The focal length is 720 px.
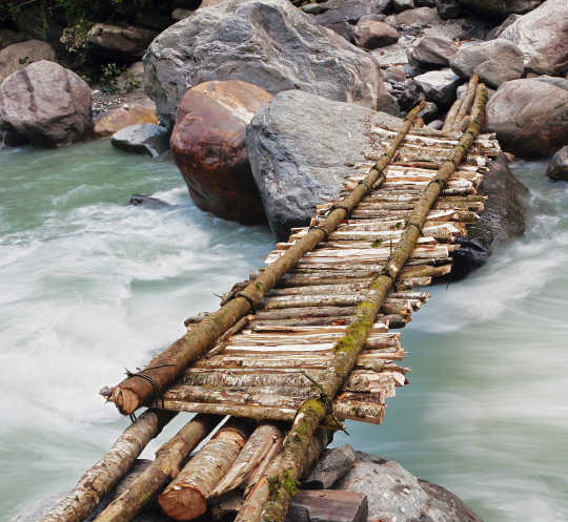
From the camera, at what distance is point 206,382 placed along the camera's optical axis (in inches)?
136

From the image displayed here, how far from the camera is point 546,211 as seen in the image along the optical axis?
7.88 meters

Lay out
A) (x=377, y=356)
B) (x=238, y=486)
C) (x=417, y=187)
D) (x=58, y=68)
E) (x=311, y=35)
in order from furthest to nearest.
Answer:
(x=58, y=68)
(x=311, y=35)
(x=417, y=187)
(x=377, y=356)
(x=238, y=486)

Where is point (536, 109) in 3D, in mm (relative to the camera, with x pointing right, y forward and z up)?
(3103, 8879, 1850)

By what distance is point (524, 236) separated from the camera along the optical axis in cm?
723

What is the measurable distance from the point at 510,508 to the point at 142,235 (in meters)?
5.69

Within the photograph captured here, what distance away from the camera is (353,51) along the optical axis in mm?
10107

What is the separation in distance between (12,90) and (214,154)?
662 cm

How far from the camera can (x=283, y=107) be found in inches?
283

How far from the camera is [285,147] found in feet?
22.2

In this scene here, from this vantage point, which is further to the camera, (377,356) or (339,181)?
(339,181)

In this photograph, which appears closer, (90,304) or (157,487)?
(157,487)

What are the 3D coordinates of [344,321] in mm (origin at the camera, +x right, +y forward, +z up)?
(345, 4063, -348)

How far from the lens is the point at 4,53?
17176mm

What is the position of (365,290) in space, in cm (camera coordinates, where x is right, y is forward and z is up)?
(50, 435, -18)

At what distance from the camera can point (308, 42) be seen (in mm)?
10013

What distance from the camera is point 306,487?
276 centimetres

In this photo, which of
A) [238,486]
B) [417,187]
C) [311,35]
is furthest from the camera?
[311,35]

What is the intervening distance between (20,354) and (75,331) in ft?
1.68

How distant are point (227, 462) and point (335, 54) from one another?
7.98 meters

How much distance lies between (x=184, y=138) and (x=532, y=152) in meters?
4.44

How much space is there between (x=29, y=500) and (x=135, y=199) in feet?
18.7

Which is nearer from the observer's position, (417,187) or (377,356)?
(377,356)
